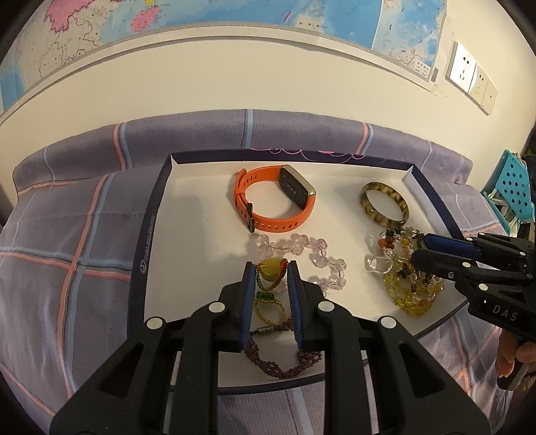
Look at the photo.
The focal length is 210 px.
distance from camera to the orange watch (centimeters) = 17.2
